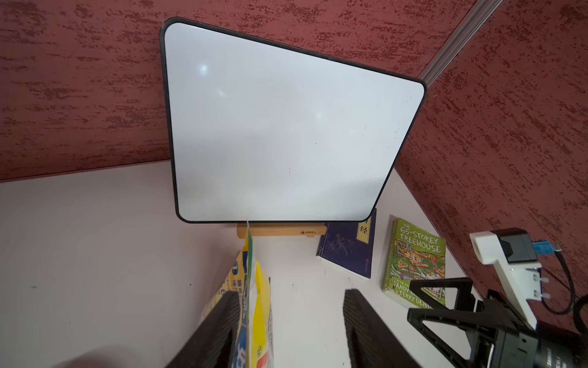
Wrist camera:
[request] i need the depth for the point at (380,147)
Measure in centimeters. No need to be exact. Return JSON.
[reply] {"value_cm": 40}
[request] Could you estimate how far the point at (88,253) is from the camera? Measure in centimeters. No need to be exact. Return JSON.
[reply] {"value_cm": 36}
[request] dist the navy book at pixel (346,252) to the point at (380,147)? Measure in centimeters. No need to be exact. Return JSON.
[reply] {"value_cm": 24}
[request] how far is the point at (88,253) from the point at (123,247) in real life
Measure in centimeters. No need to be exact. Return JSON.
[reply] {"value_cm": 5}
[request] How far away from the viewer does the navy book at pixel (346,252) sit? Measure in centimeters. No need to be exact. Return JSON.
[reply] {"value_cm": 49}
